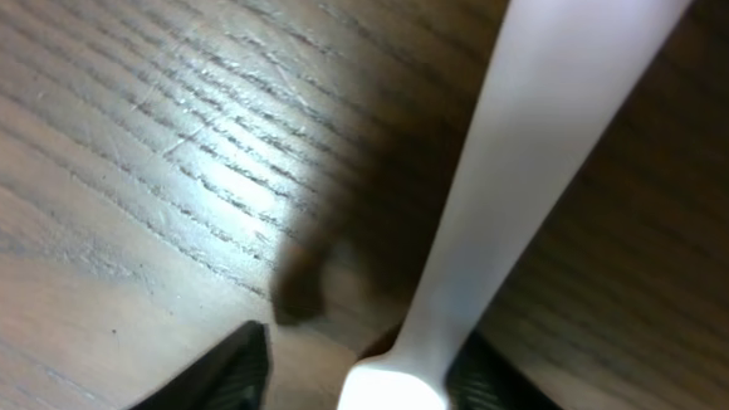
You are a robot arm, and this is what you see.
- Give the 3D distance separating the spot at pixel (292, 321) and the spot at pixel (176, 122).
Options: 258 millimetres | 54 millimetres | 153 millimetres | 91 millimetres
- 54 millimetres
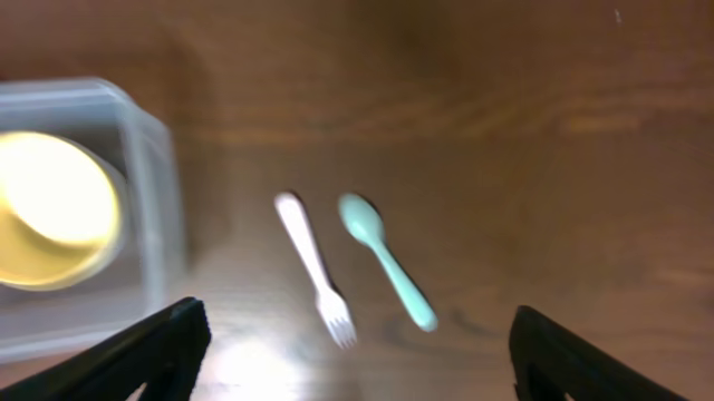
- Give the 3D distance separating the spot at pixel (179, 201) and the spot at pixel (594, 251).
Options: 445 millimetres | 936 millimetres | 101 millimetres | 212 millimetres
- 445 millimetres
